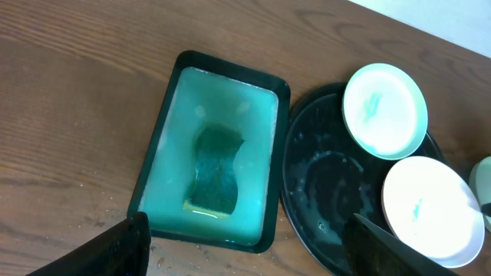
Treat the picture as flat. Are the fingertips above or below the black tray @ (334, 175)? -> In the picture, the fingertips are below the black tray @ (334, 175).
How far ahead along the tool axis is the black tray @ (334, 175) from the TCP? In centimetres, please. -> Still 28.2 centimetres.
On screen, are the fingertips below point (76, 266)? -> No.
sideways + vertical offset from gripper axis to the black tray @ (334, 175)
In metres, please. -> Move 0.149 metres right and 0.170 metres down.
